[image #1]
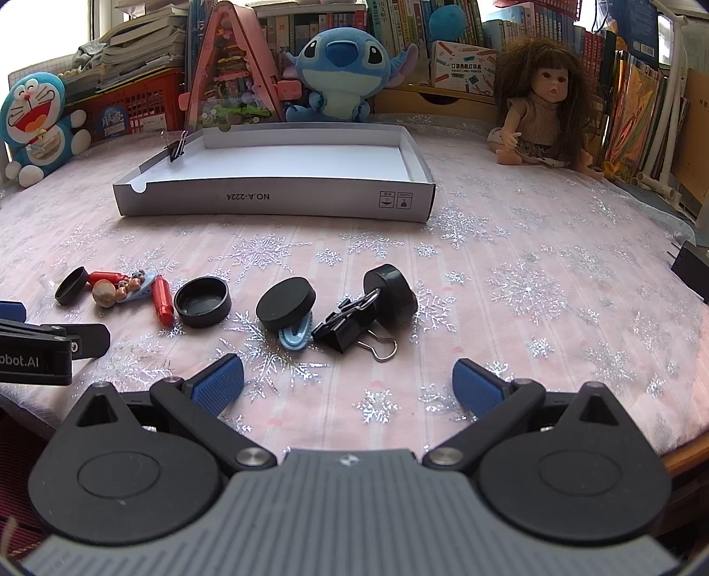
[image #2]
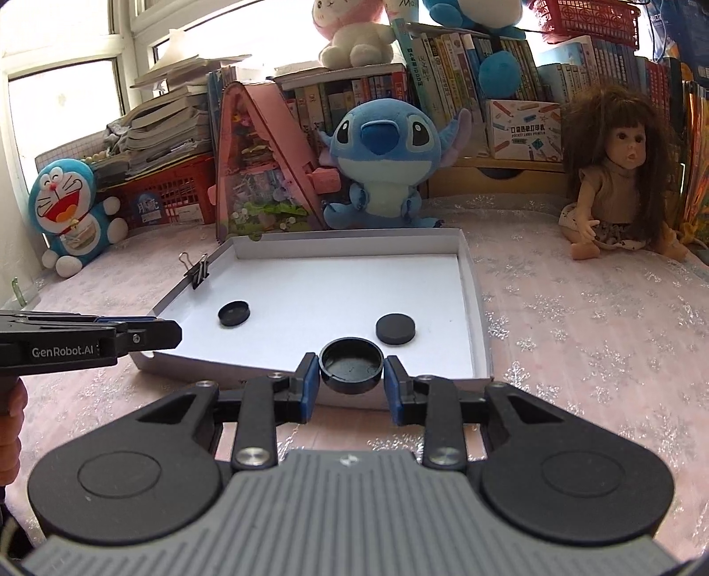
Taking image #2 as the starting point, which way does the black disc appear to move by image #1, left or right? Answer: left
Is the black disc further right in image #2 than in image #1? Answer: yes
